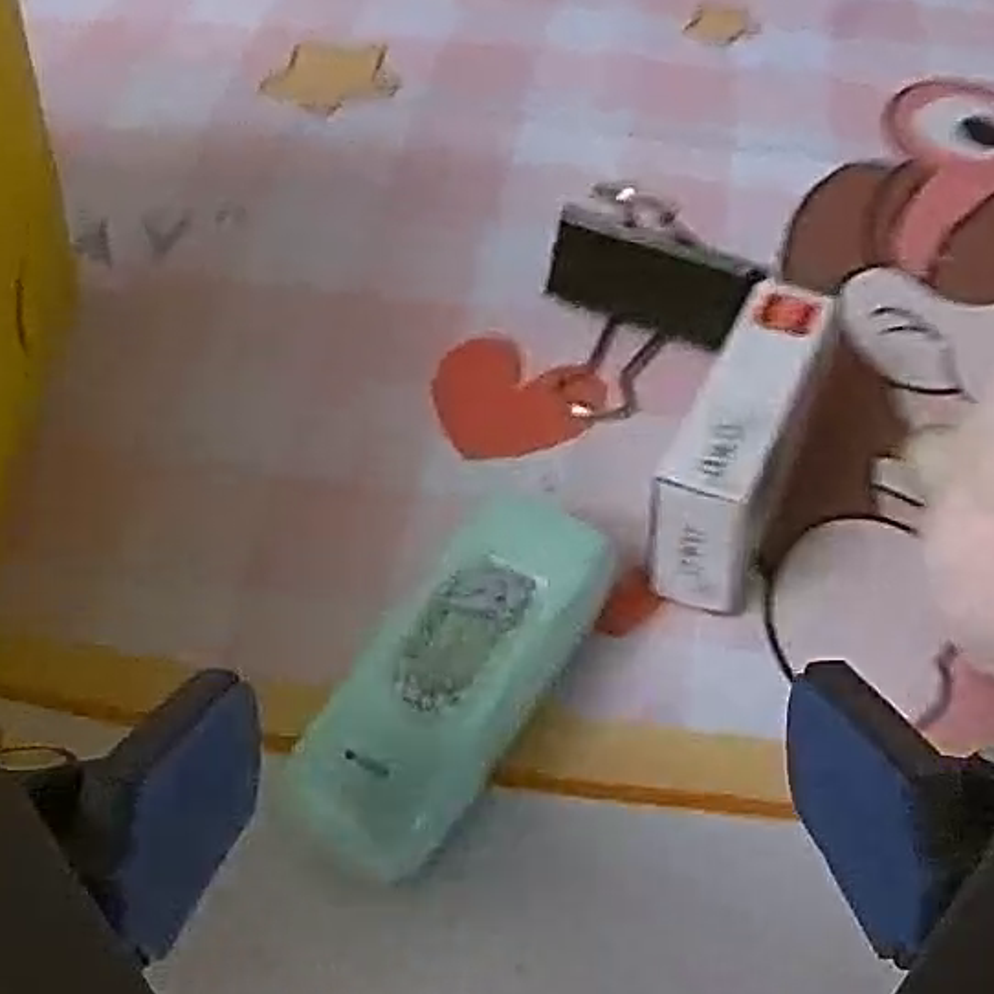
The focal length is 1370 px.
Query: Keeping the black binder clip visible while masking the mint green stapler, from which side of the image should a card slide in: left or right?
Result: left
Query: Always grabbing the leftmost remaining item in view, which of the mint green stapler or the black binder clip gets picked second?
Result: the black binder clip
Query: If the picture loses rows of pixels from its top, does the black binder clip outlast the mint green stapler?
Result: no
Query: Is the small white box near (x=751, y=439) closer to the image's right edge than to its left edge?
Result: yes
